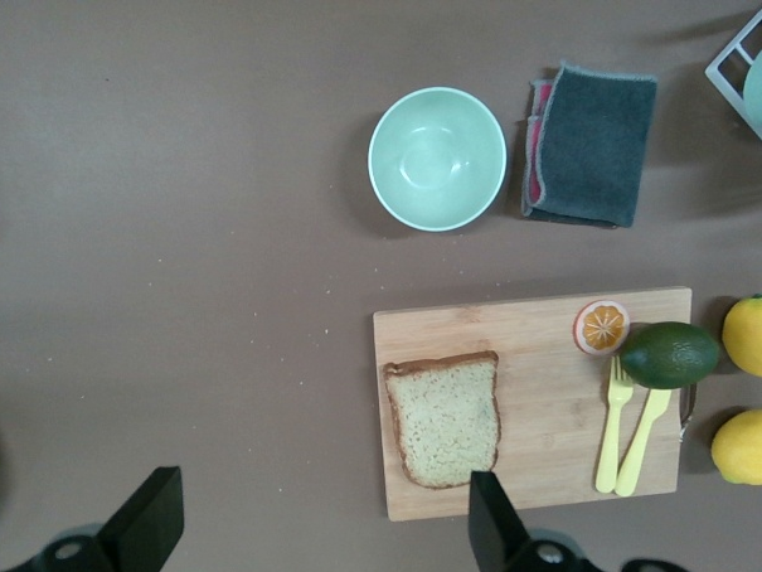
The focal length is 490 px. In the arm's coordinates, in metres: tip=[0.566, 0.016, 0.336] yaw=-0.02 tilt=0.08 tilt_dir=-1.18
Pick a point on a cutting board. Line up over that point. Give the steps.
Cutting board: pixel (551, 387)
Going straight down, the gripper lands at: (337, 300)
Gap right in the picture ≈ 0.223 m
Gap up in the picture ≈ -0.095 m
Picture right, in the arm's axes = (cos(yaw), sin(yaw)) = (cos(-0.02), sin(-0.02)) = (1.000, -0.020)
Picture up, in the arm's axes = (-sin(yaw), cos(yaw)) = (0.020, 1.000)
Move = gap right × picture right + gap up × picture up = 0.223 × (1.000, -0.020) + (-0.095) × (0.020, 1.000) = (0.221, -0.099) m
New position = tip + move = (0.566, 0.016) + (0.221, -0.099) = (0.787, -0.083) m
Distance to move = √(0.221² + (-0.099)²) = 0.242 m
Lined up before the move (within 0.02 m)? 0.242 ≥ 0.02, so no
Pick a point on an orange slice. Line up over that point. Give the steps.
Orange slice: pixel (603, 321)
Going straight down, the gripper lands at: (337, 300)
Gap right in the picture ≈ 0.271 m
Gap up in the picture ≈ -0.024 m
Picture right, in the arm's axes = (cos(yaw), sin(yaw)) = (cos(-0.02), sin(-0.02)) = (1.000, -0.020)
Picture up, in the arm's axes = (-sin(yaw), cos(yaw)) = (0.020, 1.000)
Move = gap right × picture right + gap up × picture up = 0.271 × (1.000, -0.020) + (-0.024) × (0.020, 1.000) = (0.271, -0.029) m
New position = tip + move = (0.566, 0.016) + (0.271, -0.029) = (0.837, -0.013) m
Distance to move = √(0.271² + (-0.029)²) = 0.273 m
Lined up before the move (within 0.02 m)? 0.273 ≥ 0.02, so no
